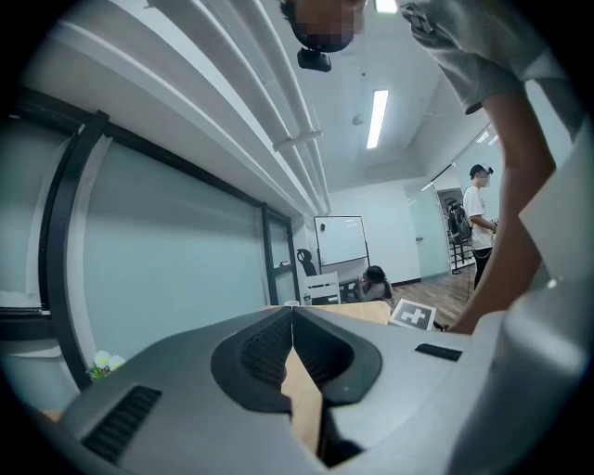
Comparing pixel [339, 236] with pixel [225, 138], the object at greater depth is pixel [339, 236].
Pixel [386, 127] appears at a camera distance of 2.03m.
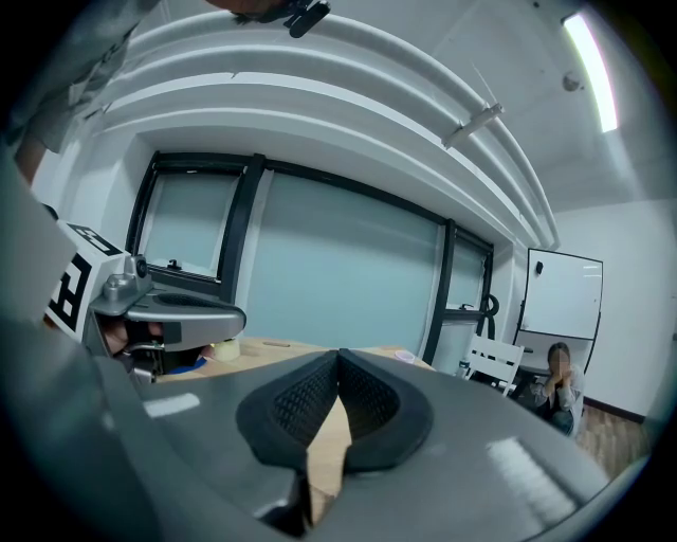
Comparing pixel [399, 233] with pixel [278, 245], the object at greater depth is pixel [399, 233].
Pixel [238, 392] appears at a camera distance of 0.05m.
